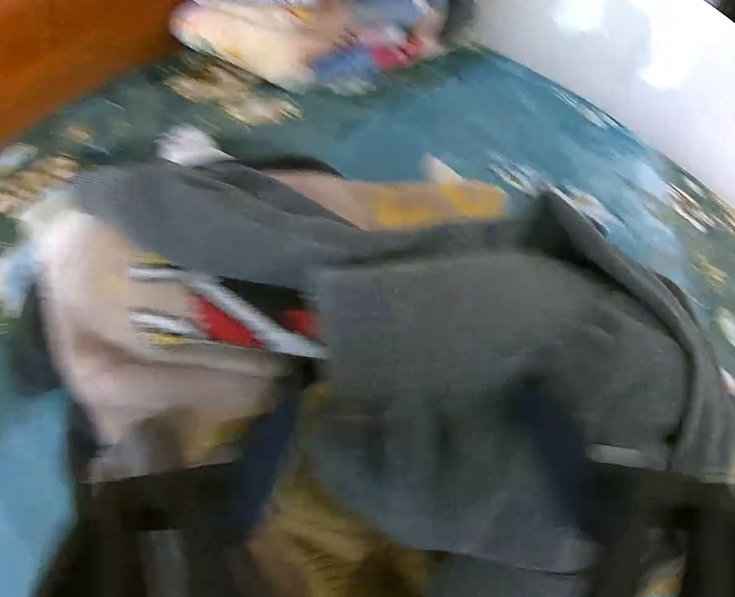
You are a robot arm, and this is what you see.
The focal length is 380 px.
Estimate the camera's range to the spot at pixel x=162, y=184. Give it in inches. 5.8 inches
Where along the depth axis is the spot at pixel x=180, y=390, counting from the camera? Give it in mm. 188 millimetres
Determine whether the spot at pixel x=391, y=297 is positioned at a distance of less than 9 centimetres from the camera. No
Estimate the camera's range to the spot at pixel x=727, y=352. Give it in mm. 366 millimetres
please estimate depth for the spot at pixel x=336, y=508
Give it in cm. 13.4 centimetres
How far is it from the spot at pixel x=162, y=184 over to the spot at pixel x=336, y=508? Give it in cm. 15.4 centimetres
